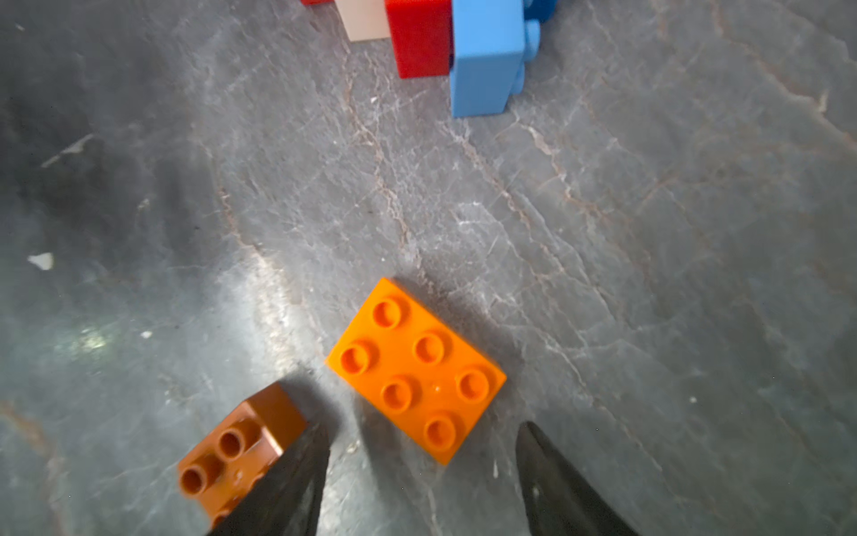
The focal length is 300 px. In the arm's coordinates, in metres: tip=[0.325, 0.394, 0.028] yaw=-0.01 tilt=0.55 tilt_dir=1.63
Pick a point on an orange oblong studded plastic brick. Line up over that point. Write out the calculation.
Orange oblong studded plastic brick: at (424, 376)
Going straight down, the gripper lands at: (422, 438)
Gap right in the image: about 0.001 m
Gap up in the image: about 0.019 m
Image right, in the arm's axes = (cos(yaw), sin(yaw)) = (cos(-0.01), sin(-0.01)) = (1.000, -0.010)
Image up, in the arm's axes = (-sin(yaw), cos(yaw)) = (0.010, 1.000)
Move = gap right * image right + gap up * image up = 0.001 * (1.000, -0.010) + 0.019 * (0.010, 1.000) = (0.001, 0.019) m
Goal = tip + move = (0.325, 0.394) + (0.001, 0.019) = (0.326, 0.413) m
Length of the move = sqrt(0.001^2 + 0.019^2) = 0.019 m
Lined up before moving (within 0.02 m)? 0.019 < 0.02, so yes
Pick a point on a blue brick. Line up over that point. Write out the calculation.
Blue brick: at (495, 41)
Going straight down, the gripper lands at: (422, 438)
Gap right in the image: about 0.021 m
Gap up in the image: about 0.107 m
Image right, in the arm's axes = (cos(yaw), sin(yaw)) = (cos(-0.01), sin(-0.01)) = (1.000, -0.010)
Image up, in the arm's axes = (-sin(yaw), cos(yaw)) = (0.010, 1.000)
Move = gap right * image right + gap up * image up = 0.021 * (1.000, -0.010) + 0.107 * (0.010, 1.000) = (0.022, 0.107) m
Goal = tip + move = (0.325, 0.394) + (0.022, 0.107) = (0.347, 0.501) m
Length of the move = sqrt(0.022^2 + 0.107^2) = 0.109 m
Lined up before moving (within 0.02 m)? 0.109 >= 0.02, so no
